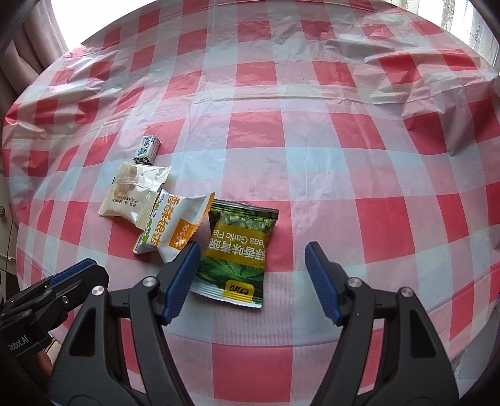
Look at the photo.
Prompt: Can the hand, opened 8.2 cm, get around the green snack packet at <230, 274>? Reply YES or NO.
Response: YES

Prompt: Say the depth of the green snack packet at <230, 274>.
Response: 11.6 cm

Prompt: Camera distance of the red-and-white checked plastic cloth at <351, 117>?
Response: 18.9 cm

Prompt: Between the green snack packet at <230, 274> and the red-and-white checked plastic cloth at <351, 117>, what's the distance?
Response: 20.3 cm

